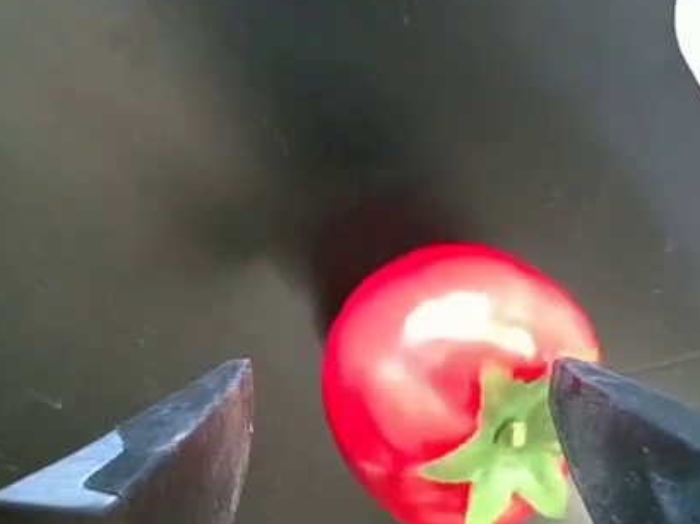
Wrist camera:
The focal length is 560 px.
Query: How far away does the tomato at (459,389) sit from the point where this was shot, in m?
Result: approx. 0.12 metres
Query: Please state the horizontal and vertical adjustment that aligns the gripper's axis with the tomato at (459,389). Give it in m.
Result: right by 0.01 metres and down by 0.01 metres
